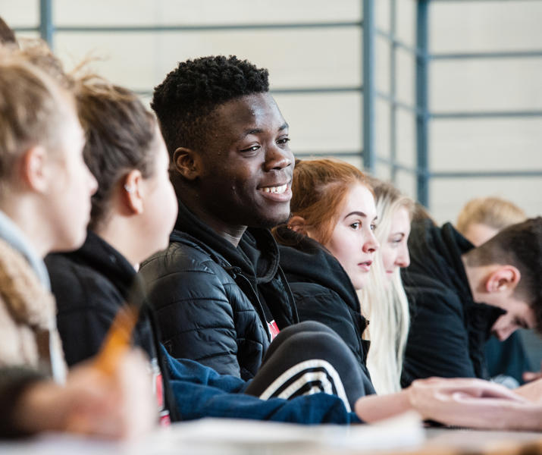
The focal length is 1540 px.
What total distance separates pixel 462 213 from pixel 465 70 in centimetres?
699

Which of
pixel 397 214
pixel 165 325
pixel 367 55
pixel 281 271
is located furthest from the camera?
pixel 367 55

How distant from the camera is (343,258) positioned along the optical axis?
5.09 m

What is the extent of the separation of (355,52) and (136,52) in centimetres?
187

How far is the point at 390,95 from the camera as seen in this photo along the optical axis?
14.1 m

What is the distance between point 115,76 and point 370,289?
7.58 meters

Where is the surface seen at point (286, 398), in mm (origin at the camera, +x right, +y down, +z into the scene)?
(28, 314, 2824)

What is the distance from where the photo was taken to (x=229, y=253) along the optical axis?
4078 mm

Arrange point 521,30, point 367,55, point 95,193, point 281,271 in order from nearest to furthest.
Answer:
point 95,193 < point 281,271 < point 367,55 < point 521,30

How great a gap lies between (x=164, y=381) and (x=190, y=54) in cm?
1052

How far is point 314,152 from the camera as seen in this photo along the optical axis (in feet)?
43.7

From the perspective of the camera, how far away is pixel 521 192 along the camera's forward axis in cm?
1492

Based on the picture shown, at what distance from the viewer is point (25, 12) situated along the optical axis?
40.9ft

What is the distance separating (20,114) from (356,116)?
448 inches

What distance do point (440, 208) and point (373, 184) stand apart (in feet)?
29.7

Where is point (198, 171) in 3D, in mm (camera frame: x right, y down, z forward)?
(-198, -154, 4191)

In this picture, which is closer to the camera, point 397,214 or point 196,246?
point 196,246

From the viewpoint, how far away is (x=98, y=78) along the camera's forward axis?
2791 mm

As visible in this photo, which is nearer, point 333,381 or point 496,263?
point 333,381

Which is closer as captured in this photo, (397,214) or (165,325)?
(165,325)

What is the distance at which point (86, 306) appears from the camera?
90.3 inches

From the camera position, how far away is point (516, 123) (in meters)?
15.2

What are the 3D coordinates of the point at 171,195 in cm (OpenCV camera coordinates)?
(-18, -6, 275)
